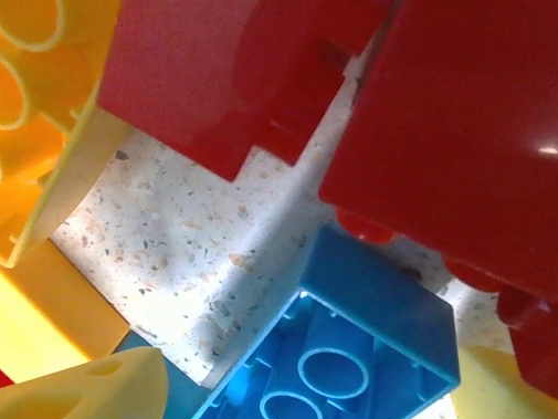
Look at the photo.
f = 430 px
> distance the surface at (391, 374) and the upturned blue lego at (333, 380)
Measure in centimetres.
about 1.2 centimetres
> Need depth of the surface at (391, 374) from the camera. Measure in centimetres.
about 8.0 centimetres
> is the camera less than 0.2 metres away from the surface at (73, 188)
yep
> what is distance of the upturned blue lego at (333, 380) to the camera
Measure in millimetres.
about 77 millimetres
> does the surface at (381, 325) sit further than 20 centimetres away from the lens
nope
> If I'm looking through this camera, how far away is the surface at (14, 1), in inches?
about 2.4 inches
